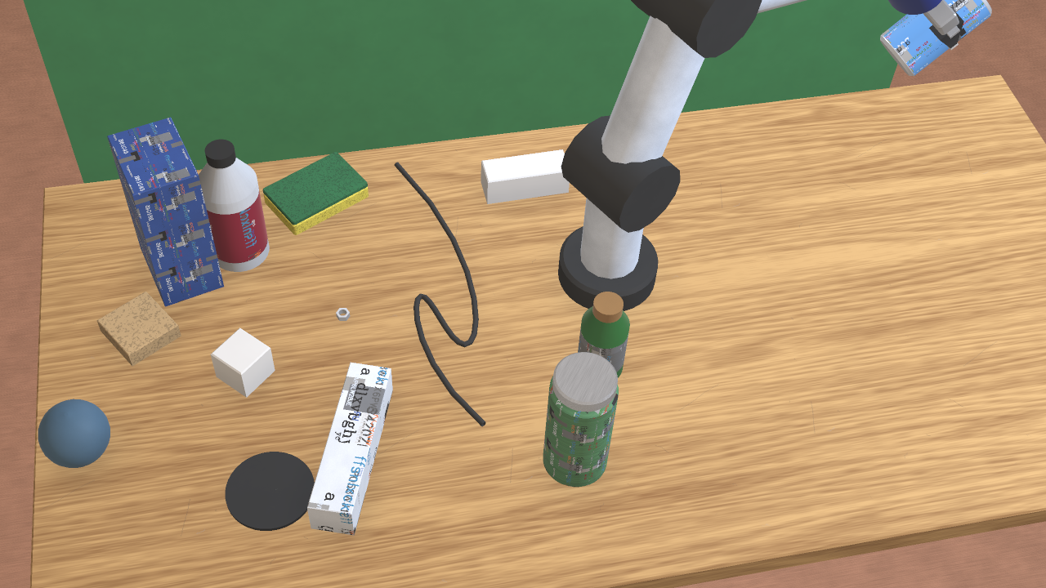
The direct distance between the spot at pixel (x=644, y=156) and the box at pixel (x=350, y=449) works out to 40 cm.
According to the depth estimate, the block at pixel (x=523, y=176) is 148 cm from the camera.
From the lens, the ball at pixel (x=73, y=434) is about 121 cm away.
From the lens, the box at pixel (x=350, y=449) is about 123 cm away.
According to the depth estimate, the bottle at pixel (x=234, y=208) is 134 cm from the camera.
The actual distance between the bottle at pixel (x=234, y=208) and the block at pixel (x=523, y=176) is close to 34 cm.
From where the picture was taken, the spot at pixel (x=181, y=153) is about 129 cm away.
